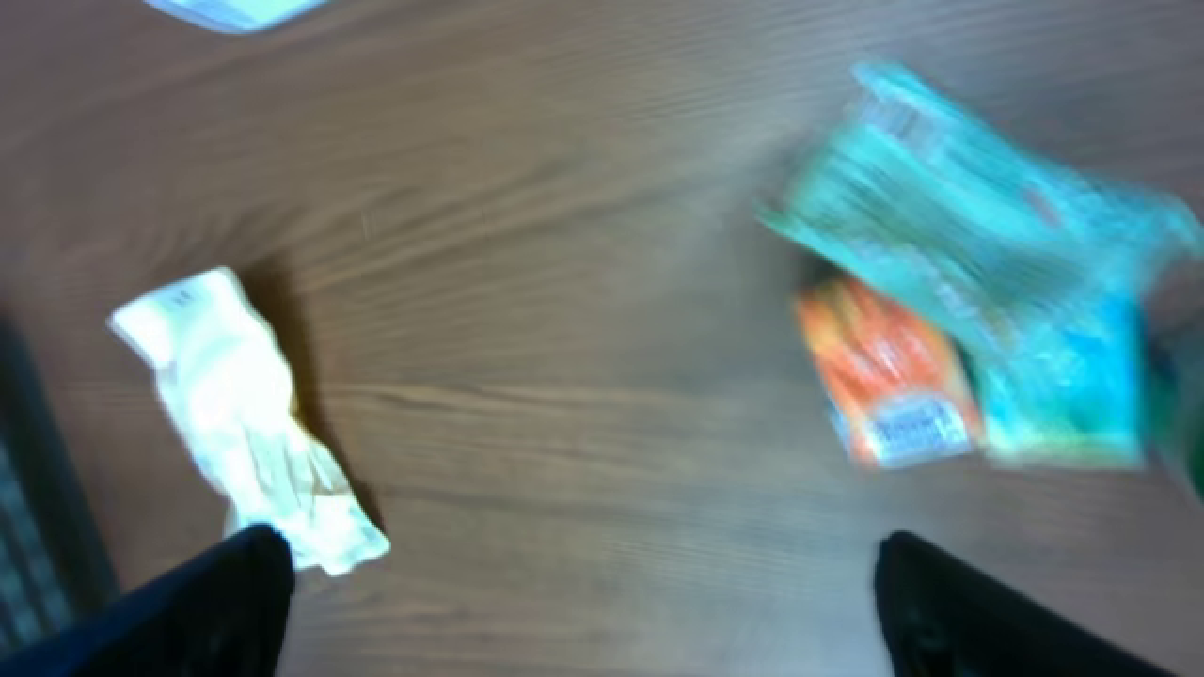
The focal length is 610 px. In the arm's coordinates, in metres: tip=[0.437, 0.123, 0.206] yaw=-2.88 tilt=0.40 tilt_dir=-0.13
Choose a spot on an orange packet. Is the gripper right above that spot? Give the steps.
Orange packet: at (905, 416)
Spot straight below the gripper: (764, 295)
Offset right in the picture ~ 0.063 m
Offset up in the picture ~ -0.039 m
Picture right, in the arm's axes = (cos(yaw), sin(yaw)) = (cos(-2.88), sin(-2.88)) = (-0.966, -0.259)
Picture up, in the arm's axes = (-sin(yaw), cos(yaw)) = (0.259, -0.966)
Move = offset right * picture right + offset up * picture up = 0.063 * (-0.966, -0.259) + (-0.039) * (0.259, -0.966) = (-0.071, 0.021) m
New position = tip + move = (0.437, 0.123) + (-0.071, 0.021) = (0.366, 0.144) m
Distance to move = sqrt((-0.071)**2 + 0.021**2) = 0.074 m
Lined up (within 0.02 m)? 0.074 >= 0.02, so no
